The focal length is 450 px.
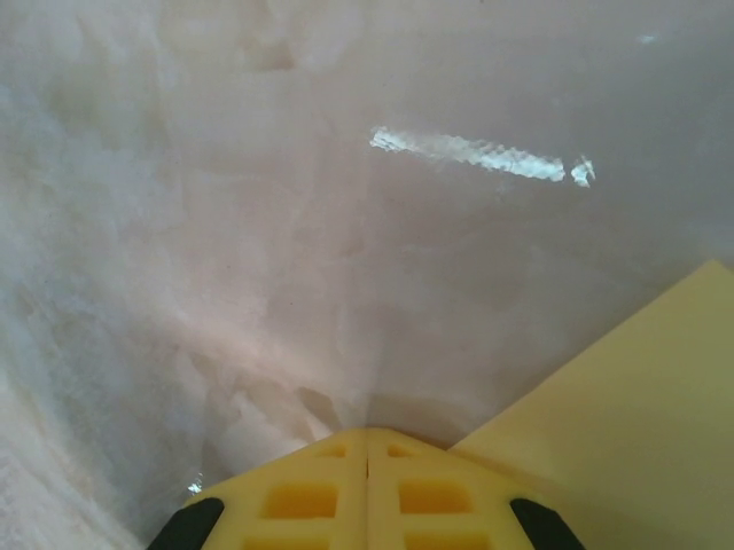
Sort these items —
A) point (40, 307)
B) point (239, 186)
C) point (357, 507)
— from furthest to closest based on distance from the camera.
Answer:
point (40, 307) → point (239, 186) → point (357, 507)

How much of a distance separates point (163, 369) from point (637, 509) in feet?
0.375

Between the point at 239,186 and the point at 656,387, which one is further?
the point at 239,186

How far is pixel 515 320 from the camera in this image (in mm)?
70

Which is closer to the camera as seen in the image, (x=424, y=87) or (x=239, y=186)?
(x=424, y=87)

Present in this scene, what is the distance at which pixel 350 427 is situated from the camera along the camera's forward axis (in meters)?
0.088

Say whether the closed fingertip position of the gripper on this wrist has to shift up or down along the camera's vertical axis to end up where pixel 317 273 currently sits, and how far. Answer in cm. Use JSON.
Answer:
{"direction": "up", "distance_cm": 3.7}

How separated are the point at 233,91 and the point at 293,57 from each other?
0.016m

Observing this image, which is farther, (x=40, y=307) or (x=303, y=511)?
(x=40, y=307)

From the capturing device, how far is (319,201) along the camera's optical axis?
0.271 ft

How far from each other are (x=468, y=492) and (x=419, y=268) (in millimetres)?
35

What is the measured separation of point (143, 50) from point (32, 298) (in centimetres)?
10.8

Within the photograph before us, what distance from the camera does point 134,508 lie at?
6.36 inches

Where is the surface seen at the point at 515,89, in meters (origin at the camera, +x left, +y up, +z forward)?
(-0.020, 0.026, 0.061)

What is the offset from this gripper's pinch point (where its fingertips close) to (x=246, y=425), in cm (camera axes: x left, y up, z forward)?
(3.1, -0.1, 2.0)

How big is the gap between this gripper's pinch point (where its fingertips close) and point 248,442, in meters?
0.038

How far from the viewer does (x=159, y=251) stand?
0.365 ft

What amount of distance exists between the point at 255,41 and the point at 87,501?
0.194 metres

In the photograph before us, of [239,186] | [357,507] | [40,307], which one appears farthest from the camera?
[40,307]

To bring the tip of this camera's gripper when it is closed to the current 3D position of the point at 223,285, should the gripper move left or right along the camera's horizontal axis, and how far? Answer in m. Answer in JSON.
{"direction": "left", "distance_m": 0.034}

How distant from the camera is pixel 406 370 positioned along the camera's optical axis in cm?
8.3

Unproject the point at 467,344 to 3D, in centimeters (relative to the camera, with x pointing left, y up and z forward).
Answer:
(-1.7, -1.1, 7.5)

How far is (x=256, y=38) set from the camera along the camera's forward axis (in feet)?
0.261

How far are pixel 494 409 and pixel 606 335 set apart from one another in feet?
0.074

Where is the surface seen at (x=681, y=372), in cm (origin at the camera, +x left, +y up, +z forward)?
(-4.2, -1.3, 6.0)

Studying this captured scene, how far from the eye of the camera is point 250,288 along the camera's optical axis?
9.8 cm

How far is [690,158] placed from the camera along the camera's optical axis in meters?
0.053
